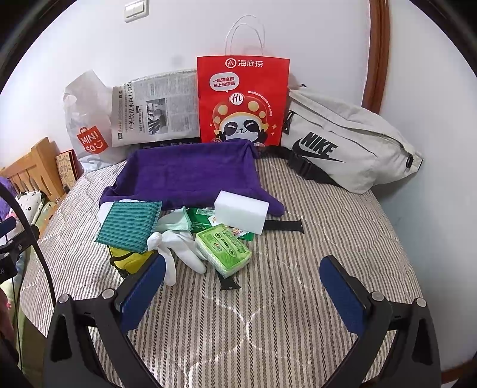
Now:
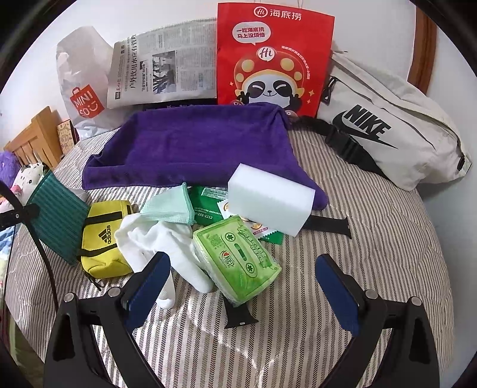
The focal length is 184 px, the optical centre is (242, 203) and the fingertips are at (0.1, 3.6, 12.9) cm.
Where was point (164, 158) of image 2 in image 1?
[165, 188]
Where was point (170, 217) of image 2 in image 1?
[176, 227]
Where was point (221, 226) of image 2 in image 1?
[212, 229]
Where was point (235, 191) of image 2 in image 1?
[219, 209]
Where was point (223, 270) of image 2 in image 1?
[215, 253]
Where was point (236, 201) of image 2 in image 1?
[220, 215]
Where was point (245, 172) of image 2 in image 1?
[225, 196]
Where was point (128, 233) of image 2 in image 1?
[147, 241]
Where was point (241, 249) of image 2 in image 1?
[225, 241]
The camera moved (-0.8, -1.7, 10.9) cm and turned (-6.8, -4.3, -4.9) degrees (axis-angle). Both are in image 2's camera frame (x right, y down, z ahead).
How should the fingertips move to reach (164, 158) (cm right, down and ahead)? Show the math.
Match in image 1: (165, 188)
Lens distortion: small
Corrected for the turn = (165, 188) rotated by (6.8, 4.3, 4.9) degrees = (182, 161)
Disparity in x = 182 − 164 = 18 px
Pixels from centre = 182 − 242 = -60 px
Depth = (focal length × move right − pixels from centre × move ahead) ÷ disparity = (184 × (-0.8) − (-60) × 10.9) ÷ 18 = (-147.2 − (-654)) ÷ 18 = 506.8 ÷ 18 = 28.2 cm
Right of the camera ≈ -13.0 cm
Down from the camera ≈ -7.4 cm
From the fingertips = (right, down, depth) − fingertips = (-13.0, -7.4, 28.2) − (0.1, 3.6, 12.9) = (-13.1, -11.0, 15.3) cm
If I closed now, would that point be between the fingertips? no
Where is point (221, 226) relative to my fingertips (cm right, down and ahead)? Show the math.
Match in image 1: (212, 229)
Lens distortion: small
Corrected for the turn = (212, 229) rotated by (6.8, 4.3, 4.9) degrees = (225, 205)
Disparity in y = 205 − 226 = -21 px
Pixels from centre = 205 − 203 = 2 px
Depth = (focal length × move down − pixels from centre × move ahead) ÷ disparity = (184 × (-1.7) − 2 × 10.9) ÷ (-21) = (-312.8 − 21.8) ÷ (-21) = -334.6 ÷ (-21) = 15.9 cm
Right of the camera = (x − centre x) × depth ÷ focal length = (221 − 242) × 15.9 ÷ 184 = -1.8 cm
Down from the camera = (y − centre y) × depth ÷ focal length = (226 − 203) × 15.9 ÷ 184 = 2.0 cm
From the fingertips = (right, down, depth) − fingertips = (-1.8, 2.0, 15.9) − (0.1, 3.6, 12.9) = (-1.9, -1.6, 3.0) cm
If I closed now, would that point be between the fingertips? no
